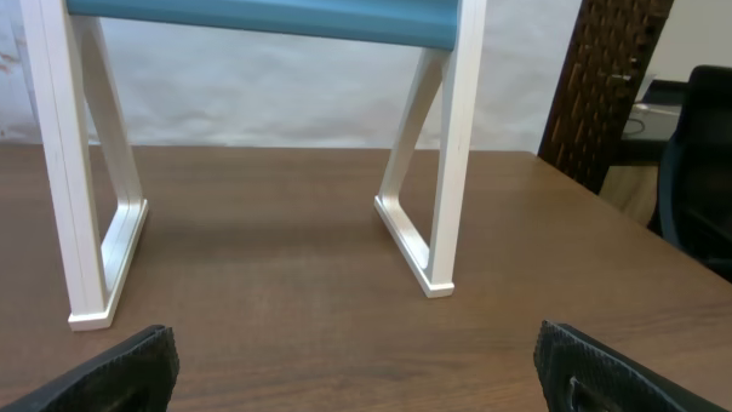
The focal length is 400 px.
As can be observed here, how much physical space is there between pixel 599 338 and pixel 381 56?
1.519ft

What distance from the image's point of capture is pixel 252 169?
1.779 ft

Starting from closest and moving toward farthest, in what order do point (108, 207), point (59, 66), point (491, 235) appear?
point (59, 66) → point (108, 207) → point (491, 235)

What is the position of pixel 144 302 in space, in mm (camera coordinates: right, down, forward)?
(-181, 79, 320)

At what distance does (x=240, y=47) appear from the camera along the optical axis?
0.540 metres

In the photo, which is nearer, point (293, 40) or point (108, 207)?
point (108, 207)

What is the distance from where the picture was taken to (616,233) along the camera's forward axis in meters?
0.530

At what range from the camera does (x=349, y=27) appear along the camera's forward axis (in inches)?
11.23

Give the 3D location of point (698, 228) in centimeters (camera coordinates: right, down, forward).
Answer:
(60.3, 4.1, 72.7)

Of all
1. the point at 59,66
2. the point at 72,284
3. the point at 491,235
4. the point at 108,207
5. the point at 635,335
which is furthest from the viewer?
the point at 491,235

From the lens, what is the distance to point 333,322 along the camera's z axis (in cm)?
33.0

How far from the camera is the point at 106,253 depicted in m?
0.339

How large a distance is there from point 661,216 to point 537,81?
13.86 inches

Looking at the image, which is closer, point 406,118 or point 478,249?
point 406,118

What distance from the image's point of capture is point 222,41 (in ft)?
1.741

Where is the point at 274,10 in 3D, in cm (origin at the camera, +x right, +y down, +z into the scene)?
(-6.2, -13.2, 26.7)

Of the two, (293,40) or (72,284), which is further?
(293,40)

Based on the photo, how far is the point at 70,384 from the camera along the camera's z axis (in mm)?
67

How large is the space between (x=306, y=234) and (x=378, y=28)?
227mm

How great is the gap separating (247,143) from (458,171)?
1.228 ft

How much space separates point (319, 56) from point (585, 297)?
0.459 metres

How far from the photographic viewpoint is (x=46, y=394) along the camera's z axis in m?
0.065

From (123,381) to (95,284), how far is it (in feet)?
0.835
